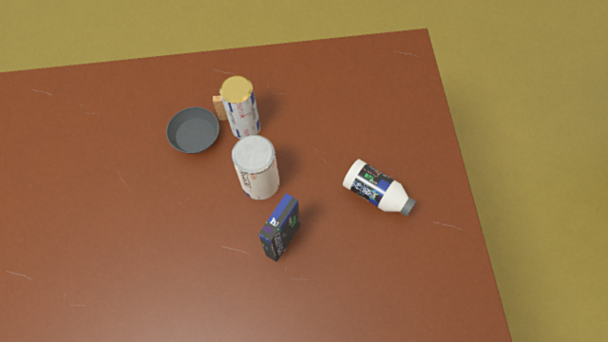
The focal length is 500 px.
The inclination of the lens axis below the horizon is 66°.
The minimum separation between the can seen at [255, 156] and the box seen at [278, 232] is 5.3 centimeters.
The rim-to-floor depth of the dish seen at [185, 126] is 2.2 centimeters.
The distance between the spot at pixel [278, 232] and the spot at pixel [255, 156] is 12.5 centimeters.
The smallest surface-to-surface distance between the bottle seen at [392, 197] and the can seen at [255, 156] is 11.0 centimeters.
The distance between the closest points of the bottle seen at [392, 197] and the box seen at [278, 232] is 9.7 centimeters.
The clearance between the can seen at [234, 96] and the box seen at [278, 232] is 17.0 centimeters.
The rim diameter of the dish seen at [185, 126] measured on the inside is 9.2 centimeters.
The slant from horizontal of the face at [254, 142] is 0°.
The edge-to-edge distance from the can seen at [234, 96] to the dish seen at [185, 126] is 2.0 centimeters.
